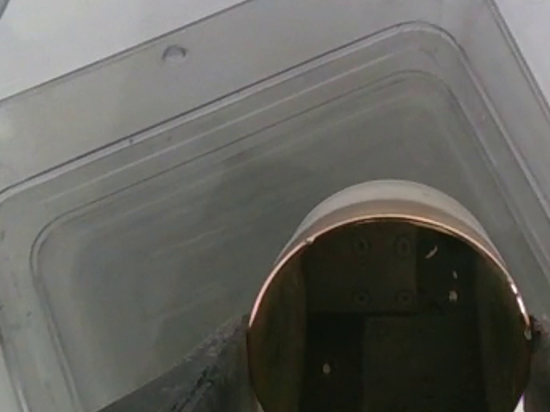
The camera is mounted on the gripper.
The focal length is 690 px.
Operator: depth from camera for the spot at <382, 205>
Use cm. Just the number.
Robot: 15.2
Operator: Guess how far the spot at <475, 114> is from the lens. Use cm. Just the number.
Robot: 32.5
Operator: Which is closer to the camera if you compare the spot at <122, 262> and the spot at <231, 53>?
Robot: spot at <231, 53>
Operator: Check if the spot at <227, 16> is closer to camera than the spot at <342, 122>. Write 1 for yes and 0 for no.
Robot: 1
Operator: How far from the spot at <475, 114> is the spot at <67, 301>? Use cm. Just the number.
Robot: 25.0
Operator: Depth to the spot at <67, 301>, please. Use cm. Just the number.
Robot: 41.4
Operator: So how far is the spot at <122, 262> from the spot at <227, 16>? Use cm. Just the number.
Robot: 18.9
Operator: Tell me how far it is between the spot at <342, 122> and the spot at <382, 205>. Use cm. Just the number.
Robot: 25.1
